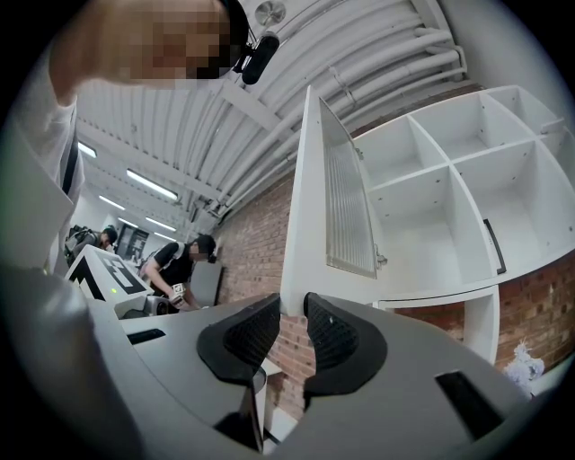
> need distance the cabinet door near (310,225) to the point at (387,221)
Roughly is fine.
53 cm
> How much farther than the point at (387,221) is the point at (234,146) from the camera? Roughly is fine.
114 cm
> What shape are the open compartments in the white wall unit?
The open compartments are roughly rectangular.
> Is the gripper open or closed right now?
Nearly closed, with a small gap
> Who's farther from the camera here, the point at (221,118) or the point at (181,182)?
the point at (181,182)
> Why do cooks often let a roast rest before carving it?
Resting helps the meat hold on to its juices when it is cut.
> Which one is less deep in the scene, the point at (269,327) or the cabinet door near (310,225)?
the point at (269,327)
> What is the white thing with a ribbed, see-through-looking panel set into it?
A cabinet door
